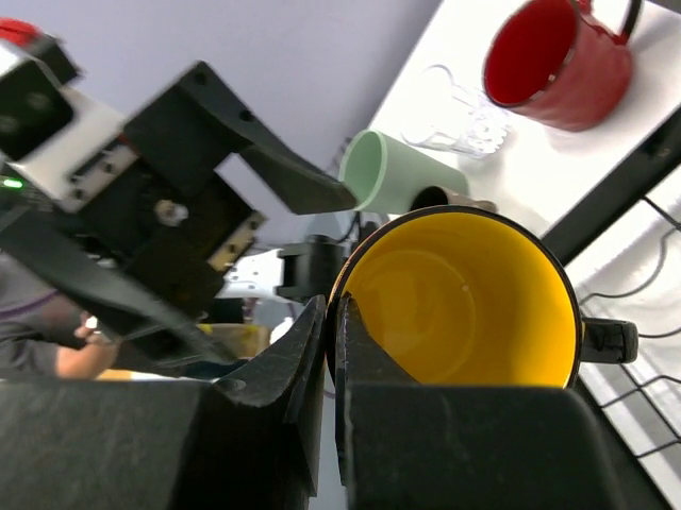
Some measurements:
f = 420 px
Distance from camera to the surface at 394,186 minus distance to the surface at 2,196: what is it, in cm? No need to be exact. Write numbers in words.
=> Eighteen centimetres
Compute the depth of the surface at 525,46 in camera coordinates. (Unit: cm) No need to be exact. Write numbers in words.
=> Thirty-six centimetres
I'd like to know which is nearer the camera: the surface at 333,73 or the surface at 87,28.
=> The surface at 87,28
